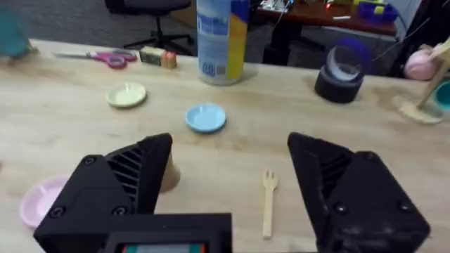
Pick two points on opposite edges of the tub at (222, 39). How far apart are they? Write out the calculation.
Physical size ≈ 10.5 cm
Edges: (196, 42), (245, 42)
Size in the image = 245 - 196 = 49 px
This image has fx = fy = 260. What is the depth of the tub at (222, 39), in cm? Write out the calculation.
Distance from the camera = focal length * physical size / size in the image = 260 * 10.5 / 49 = 55.7 cm
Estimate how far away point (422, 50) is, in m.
0.523
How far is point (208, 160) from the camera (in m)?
0.434
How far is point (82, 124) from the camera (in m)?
0.479
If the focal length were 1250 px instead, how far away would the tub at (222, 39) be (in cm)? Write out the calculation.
Distance from the camera = focal length * physical size / size in the image = 1250 * 10.5 / 49 = 267.9 cm
